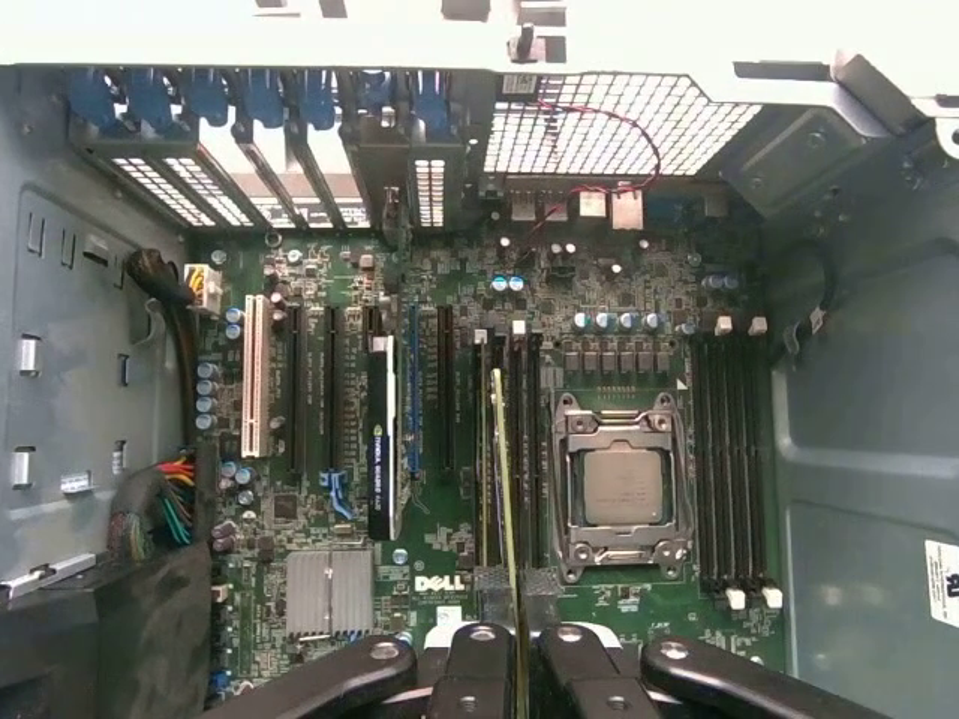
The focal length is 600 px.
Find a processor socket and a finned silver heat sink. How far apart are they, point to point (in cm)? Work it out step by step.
Processor socket: pixel (619, 487), depth ≈ 32.3 cm
Finned silver heat sink: pixel (330, 589), depth ≈ 30.8 cm
Offset in the image plane ≈ 16.2 cm
Depth offset = 32.3 - 30.8 = 1.5 cm
Straight-line distance = √(offset in the image plane² + depth offset²) = √(16.2² + 1.5²) = 16.3 cm
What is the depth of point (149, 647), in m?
0.23
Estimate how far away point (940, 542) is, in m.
0.23
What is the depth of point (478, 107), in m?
0.23
